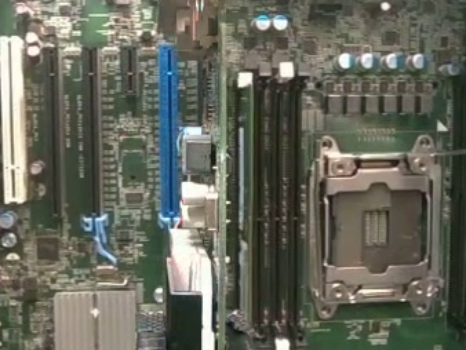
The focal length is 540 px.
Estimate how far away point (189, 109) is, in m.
0.29
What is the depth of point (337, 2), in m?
0.29
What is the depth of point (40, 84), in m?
0.29
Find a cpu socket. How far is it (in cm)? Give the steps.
Location: (375, 223)
Opposite edges: (373, 154), (375, 303)
Span in pixels = √((375 - 373)² + (303 - 154)²) = 149 px
Physical span ≈ 8.4 cm
Depth = focal length × physical span / span in pixels = 540 × 8.4 / 149 = 30.4 cm
